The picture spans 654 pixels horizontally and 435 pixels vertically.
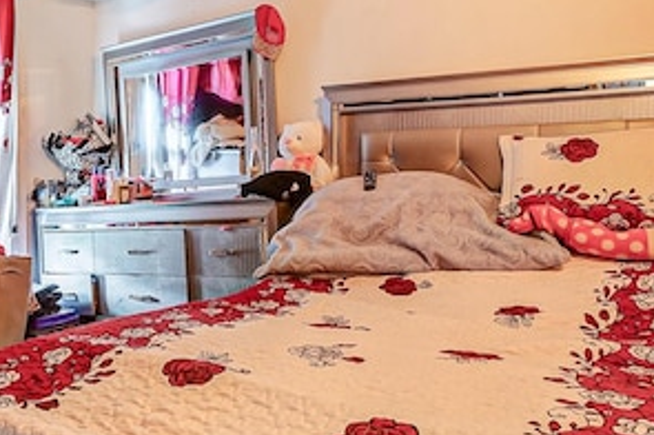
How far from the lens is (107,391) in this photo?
2.99ft

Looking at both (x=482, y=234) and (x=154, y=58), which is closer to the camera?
(x=482, y=234)

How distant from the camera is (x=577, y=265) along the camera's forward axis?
6.23 feet

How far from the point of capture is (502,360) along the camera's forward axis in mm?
1152

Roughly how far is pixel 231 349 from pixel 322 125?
6.45 ft

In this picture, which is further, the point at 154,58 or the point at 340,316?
the point at 154,58

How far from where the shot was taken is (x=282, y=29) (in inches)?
123

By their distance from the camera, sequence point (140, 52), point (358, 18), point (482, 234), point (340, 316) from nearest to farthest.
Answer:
point (340, 316)
point (482, 234)
point (358, 18)
point (140, 52)

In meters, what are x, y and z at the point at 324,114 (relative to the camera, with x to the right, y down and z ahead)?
(-0.03, -0.51, 3.01)

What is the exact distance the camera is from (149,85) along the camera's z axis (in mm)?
3529

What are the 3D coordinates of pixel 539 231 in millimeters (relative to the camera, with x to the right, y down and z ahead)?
(646, 42, 2045)

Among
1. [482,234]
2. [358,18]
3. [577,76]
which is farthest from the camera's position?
[358,18]

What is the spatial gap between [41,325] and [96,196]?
2.70ft

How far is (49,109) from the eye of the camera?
3.53 metres

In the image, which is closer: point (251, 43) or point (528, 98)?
point (528, 98)

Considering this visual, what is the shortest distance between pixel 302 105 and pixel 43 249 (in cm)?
171

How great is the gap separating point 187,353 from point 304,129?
6.21 ft

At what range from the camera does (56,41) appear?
11.6 feet

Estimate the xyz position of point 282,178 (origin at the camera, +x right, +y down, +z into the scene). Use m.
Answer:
(-0.21, -0.17, 2.64)

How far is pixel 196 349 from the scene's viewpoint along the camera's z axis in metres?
1.14

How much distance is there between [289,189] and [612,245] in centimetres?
122

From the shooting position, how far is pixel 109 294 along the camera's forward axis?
3105 millimetres

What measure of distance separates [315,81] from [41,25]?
174 cm
